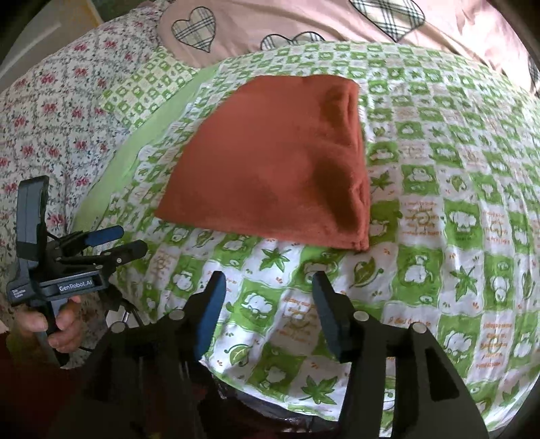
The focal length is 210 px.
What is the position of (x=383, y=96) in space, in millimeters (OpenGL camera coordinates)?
(195, 212, -262)

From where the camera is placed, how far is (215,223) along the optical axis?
0.20 metres

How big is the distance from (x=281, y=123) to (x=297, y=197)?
0.12m

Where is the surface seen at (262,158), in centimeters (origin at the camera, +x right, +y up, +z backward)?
(-0.6, 6.2, -19.7)

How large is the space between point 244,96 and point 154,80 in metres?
0.51

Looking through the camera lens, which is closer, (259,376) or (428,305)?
(428,305)

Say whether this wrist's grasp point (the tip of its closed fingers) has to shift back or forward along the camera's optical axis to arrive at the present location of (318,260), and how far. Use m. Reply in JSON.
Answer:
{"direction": "forward", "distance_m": 0.036}

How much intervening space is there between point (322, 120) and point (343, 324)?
21.0 centimetres

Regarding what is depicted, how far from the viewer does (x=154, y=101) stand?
551mm

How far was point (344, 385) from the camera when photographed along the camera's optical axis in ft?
0.30

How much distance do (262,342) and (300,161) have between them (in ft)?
0.52

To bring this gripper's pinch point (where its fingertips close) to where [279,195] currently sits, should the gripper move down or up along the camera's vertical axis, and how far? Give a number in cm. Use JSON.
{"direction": "up", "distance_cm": 5.9}

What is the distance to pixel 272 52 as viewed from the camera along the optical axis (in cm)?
43.5

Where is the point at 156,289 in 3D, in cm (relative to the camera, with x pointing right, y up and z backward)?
(-12.3, -7.4, -19.6)

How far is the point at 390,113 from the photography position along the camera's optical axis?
9.11 inches

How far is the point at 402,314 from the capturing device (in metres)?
0.10

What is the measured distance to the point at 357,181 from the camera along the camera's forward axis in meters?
0.14

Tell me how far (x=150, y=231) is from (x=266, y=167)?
6.90 inches

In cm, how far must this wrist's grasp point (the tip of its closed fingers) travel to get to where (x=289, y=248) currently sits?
5.4

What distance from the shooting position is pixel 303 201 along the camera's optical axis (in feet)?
0.53

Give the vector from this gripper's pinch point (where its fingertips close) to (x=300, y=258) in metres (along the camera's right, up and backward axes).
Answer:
(0.026, 0.006, -0.042)

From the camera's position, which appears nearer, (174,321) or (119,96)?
(174,321)

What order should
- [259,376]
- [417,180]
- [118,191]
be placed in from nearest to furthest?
[259,376], [417,180], [118,191]

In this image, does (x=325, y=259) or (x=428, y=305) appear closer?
(x=428, y=305)

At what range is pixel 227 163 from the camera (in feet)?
0.69

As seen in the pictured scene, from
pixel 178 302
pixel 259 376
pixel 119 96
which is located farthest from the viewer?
pixel 119 96

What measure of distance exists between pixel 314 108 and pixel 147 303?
31.1 cm
